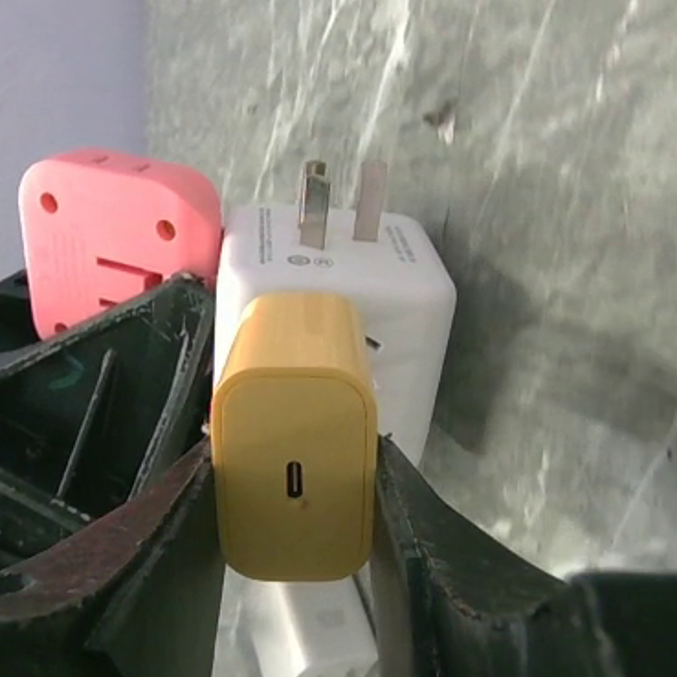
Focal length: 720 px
Query: Any idea how wide the yellow plug is?
1. 17 mm
2. 27 mm
Result: 2.
Query: Tell me: the pink block or the yellow plug, which is nearer the camera?
1. the pink block
2. the yellow plug
Result: 2.
Query: What does the yellow plug measure lengthwise?
1. 114 mm
2. 28 mm
3. 233 mm
4. 56 mm
Result: 4.
